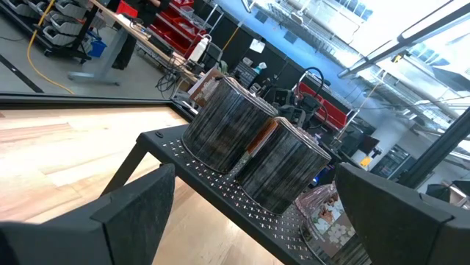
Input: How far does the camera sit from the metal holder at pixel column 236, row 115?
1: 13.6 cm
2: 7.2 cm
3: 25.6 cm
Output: 3
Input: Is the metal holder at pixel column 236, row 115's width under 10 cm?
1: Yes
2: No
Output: 1
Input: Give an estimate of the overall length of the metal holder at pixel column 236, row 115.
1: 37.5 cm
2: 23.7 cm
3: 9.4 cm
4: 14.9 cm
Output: 3
